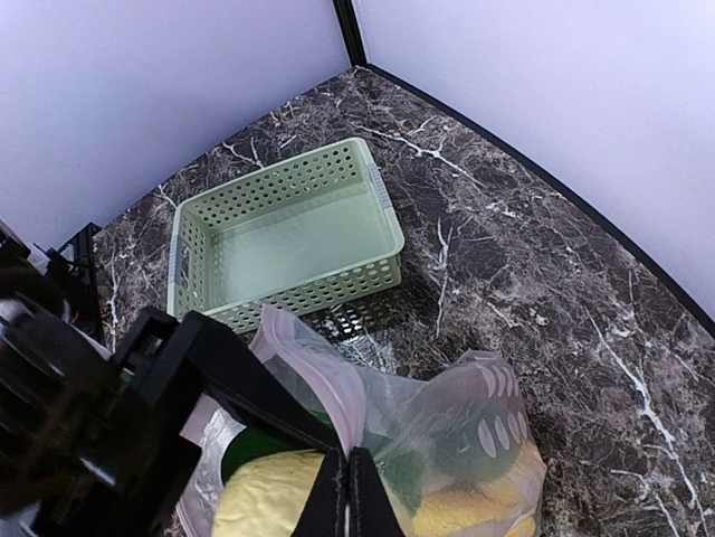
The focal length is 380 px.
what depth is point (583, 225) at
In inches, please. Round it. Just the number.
18

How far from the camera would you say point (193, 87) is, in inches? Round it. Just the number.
27

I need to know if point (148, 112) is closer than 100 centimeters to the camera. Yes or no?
yes

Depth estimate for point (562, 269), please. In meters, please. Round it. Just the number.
0.43

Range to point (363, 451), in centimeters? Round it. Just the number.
9

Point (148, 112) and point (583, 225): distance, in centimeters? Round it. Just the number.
79

